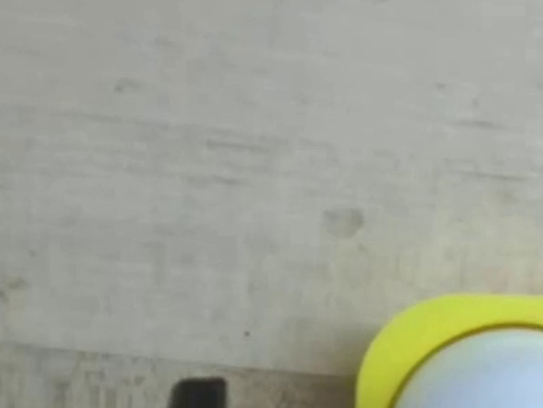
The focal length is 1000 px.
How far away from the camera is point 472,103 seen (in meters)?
0.195

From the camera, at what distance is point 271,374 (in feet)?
0.657

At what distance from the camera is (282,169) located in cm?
19.6

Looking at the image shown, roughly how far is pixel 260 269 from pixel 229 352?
0.71 inches

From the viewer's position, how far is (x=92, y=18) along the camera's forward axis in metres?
0.194

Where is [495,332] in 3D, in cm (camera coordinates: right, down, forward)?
(3.8, 2.2, 16.8)

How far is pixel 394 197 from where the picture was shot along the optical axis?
19.7cm

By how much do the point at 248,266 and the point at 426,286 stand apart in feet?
0.117

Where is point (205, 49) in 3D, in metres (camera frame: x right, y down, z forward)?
(-0.012, -0.029, 0.194)

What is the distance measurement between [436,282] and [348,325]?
2.0cm

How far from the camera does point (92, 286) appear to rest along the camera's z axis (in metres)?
0.199

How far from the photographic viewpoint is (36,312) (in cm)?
19.9

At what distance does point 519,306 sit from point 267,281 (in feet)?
0.167

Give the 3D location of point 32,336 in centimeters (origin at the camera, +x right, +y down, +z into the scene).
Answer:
(-4.7, 2.6, 20.0)

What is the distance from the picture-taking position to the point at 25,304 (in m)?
0.199

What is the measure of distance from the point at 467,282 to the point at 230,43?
0.214ft

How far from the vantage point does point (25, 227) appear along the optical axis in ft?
0.649
